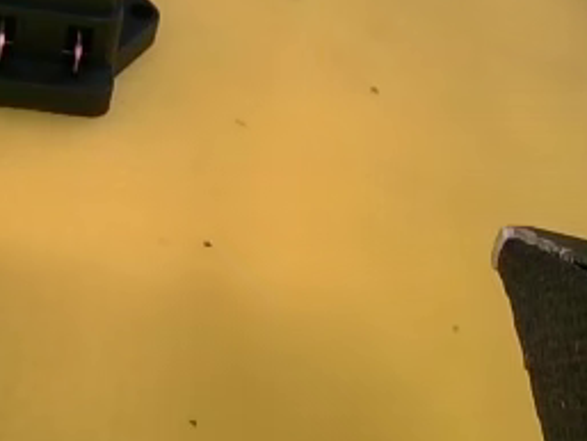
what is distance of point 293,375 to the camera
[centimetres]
I'd estimate 16.2 cm.
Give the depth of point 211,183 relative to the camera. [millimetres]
Somewhere near 186 mm.
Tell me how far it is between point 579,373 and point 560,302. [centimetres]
That's roughly 0.8 cm.
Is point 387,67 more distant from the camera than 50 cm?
no
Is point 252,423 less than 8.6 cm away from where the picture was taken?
no
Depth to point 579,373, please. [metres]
I'd estimate 0.094 m.
